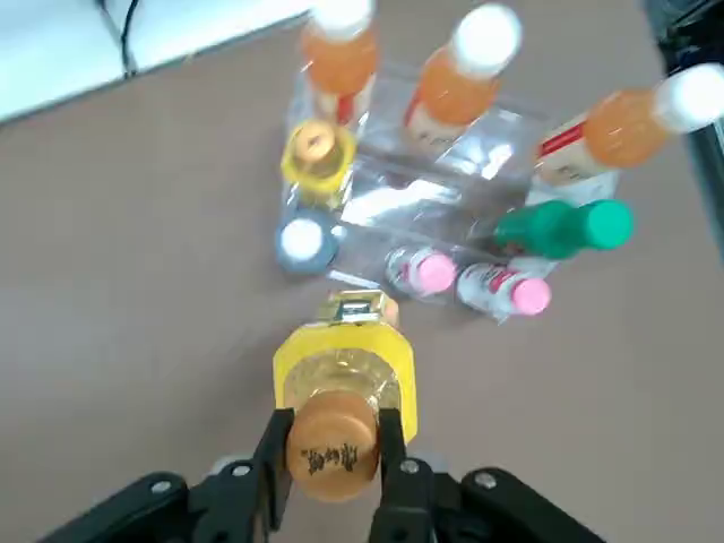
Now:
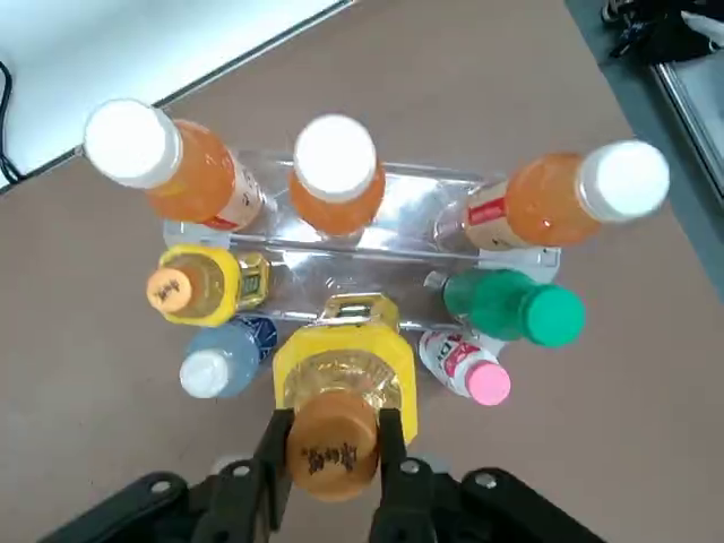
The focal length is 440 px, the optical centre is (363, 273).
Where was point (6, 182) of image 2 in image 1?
[121, 77]
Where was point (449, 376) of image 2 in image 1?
[493, 293]
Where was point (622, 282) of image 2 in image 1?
[647, 257]
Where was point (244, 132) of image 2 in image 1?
hidden
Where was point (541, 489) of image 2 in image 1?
[542, 427]
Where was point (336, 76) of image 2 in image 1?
[427, 29]
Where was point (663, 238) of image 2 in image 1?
[691, 224]
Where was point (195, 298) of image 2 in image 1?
[328, 155]
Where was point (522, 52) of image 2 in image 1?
[595, 36]
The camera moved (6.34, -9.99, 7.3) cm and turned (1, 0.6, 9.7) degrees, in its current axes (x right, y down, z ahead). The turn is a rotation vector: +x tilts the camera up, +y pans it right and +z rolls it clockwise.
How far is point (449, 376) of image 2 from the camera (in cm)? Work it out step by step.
Same point in image 1: (493, 293)
Lens distortion: small
Without the rotation = (493, 293) rotated by (-1, -0.6, -9.7) degrees = (490, 279)
Parallax in y = 279 − 376 = -97 px
Pixels from centre = 279 − 273 = 6 px
Depth = (focal length × move down − pixels from centre × move ahead) / parallax = (440 × (-9.99) − 6 × 7.3) / (-97) = (-4395.6 − 43.8) / (-97) = -4439.4 / (-97) = 45.8 cm
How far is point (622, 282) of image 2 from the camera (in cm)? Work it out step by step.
Same point in image 1: (647, 257)
Lens distortion: small
Without the rotation = (647, 257) rotated by (-1, -0.6, -9.7) degrees = (634, 218)
Parallax in y = 218 − 282 = -64 px
Pixels from centre = 218 − 273 = -55 px
Depth = (focal length × move down − pixels from centre × move ahead) / parallax = (440 × (-9.99) − (-55) × 7.3) / (-64) = (-4395.6 − (-401.5)) / (-64) = -3994.1 / (-64) = 62.4 cm
